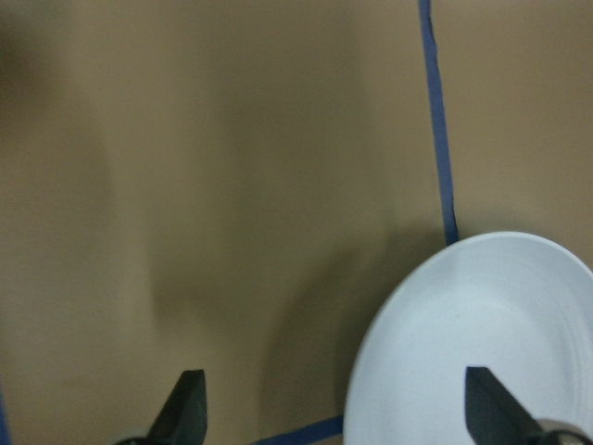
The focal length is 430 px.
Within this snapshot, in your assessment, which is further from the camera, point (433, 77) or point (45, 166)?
point (433, 77)

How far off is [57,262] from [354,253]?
0.480ft

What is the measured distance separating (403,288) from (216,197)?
0.106 meters

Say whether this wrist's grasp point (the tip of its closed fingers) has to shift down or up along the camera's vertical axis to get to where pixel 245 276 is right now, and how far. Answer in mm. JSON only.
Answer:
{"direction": "up", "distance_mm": 31}

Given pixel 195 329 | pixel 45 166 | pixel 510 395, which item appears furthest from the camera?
pixel 195 329

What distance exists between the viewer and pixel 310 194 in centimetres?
23.0

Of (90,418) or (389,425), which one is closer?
(90,418)

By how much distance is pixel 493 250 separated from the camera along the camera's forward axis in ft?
0.834

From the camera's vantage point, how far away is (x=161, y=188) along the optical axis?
0.206 metres

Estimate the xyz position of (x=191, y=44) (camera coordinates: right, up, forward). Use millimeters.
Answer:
(-52, 87, 209)

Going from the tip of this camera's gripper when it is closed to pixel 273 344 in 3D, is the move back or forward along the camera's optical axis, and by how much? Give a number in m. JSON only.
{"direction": "forward", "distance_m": 0.065}

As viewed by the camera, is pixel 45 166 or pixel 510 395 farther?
pixel 45 166

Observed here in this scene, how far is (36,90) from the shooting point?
18.6 centimetres

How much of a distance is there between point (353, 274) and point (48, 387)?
0.514ft

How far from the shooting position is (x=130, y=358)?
7.98 inches

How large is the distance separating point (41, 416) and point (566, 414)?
0.310 meters

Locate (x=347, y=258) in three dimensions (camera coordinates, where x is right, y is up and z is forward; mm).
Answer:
(27, -19, 238)

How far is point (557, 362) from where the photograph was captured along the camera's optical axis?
284 mm

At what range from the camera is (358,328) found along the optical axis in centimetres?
24.0

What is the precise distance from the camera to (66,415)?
19.4 cm

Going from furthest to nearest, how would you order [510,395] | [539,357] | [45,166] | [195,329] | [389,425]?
1. [539,357]
2. [389,425]
3. [195,329]
4. [45,166]
5. [510,395]

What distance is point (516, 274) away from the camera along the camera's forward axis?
26.9cm

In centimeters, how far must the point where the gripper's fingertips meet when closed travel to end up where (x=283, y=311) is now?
7.0

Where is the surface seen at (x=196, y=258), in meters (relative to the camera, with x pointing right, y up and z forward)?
(-0.050, -0.017, 0.212)

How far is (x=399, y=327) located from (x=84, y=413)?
16.5cm

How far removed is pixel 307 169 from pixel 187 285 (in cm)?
8.6

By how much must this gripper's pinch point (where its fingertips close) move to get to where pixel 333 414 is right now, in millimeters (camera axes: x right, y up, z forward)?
(6, -47, 76)
